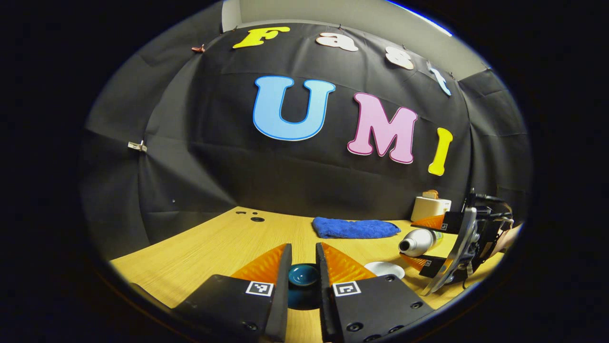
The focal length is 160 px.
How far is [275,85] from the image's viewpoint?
0.536 metres

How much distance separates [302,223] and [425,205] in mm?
634

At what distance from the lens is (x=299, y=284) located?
3.34 inches

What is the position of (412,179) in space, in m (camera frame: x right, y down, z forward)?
(0.564, 0.022, 0.640)

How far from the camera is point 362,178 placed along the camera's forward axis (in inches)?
25.11

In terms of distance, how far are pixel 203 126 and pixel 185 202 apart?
40.6 cm

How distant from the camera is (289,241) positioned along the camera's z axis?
398mm

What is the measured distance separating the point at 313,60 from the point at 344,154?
0.552 metres

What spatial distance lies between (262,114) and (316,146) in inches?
10.40

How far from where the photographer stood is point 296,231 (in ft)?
1.637

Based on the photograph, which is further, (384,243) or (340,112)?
(340,112)

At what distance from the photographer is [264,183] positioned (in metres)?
0.638

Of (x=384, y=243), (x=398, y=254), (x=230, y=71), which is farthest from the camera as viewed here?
(x=230, y=71)

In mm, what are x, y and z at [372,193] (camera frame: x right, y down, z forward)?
(324, 96, 654)

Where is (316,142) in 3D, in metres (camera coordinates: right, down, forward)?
(0.052, -0.152, 0.598)

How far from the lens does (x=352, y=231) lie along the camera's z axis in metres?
0.479

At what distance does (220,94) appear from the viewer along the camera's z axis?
52.8 cm

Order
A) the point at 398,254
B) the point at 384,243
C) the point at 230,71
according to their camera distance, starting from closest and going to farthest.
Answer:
the point at 398,254 < the point at 384,243 < the point at 230,71

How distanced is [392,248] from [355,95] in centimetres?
69.5

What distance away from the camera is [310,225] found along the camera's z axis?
0.581 m

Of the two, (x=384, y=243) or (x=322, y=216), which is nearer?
(x=384, y=243)

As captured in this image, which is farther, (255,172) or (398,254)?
(255,172)

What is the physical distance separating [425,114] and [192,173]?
1.229 meters
